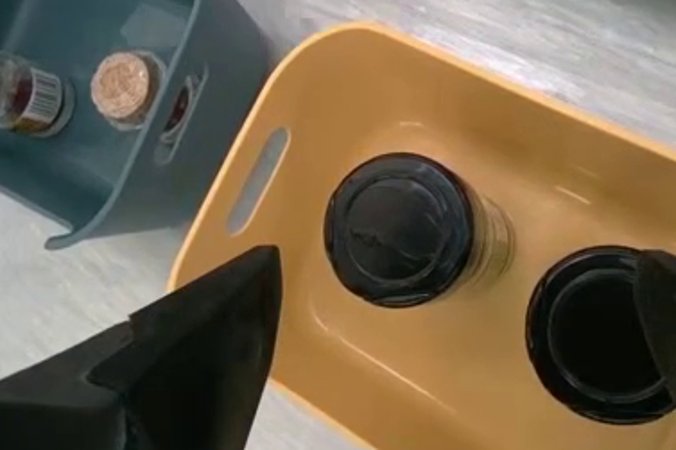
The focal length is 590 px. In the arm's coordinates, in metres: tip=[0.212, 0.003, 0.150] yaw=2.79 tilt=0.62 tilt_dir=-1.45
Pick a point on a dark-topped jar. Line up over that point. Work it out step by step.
Dark-topped jar: pixel (418, 233)
Going straight down, the gripper lands at: (538, 274)
Error right in the image: about -0.022 m
Error up in the image: about 0.010 m
Image right, in the arm's axes = (cos(yaw), sin(yaw)) = (cos(2.79), sin(2.79)) = (-0.939, 0.344)
Image up, in the arm's axes = (-sin(yaw), cos(yaw)) = (-0.344, -0.939)
Move = error right * image right + error up * image up = -0.022 * (-0.939, 0.344) + 0.010 * (-0.344, -0.939) = (0.017, -0.017) m
New position = tip + move = (0.212, 0.003) + (0.017, -0.017) = (0.229, -0.014) m
Length of the move = sqrt(0.017^2 + (-0.017)^2) = 0.024 m
Already lined up (within 0.02 m)? 0.024 >= 0.02, so no
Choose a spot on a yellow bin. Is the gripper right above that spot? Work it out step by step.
Yellow bin: pixel (418, 377)
Going straight down, the gripper lands at: (538, 274)
Error right in the image: about -0.053 m
Error up in the image: about -0.045 m
Image right, in the arm's axes = (cos(yaw), sin(yaw)) = (cos(2.79), sin(2.79)) = (-0.939, 0.344)
Image up, in the arm's axes = (-sin(yaw), cos(yaw)) = (-0.344, -0.939)
Move = error right * image right + error up * image up = -0.053 * (-0.939, 0.344) + (-0.045) * (-0.344, -0.939) = (0.065, 0.024) m
New position = tip + move = (0.212, 0.003) + (0.065, 0.024) = (0.277, 0.027) m
Length of the move = sqrt(0.065^2 + 0.024^2) = 0.069 m
Lined up (within 0.02 m)? 0.069 >= 0.02, so no
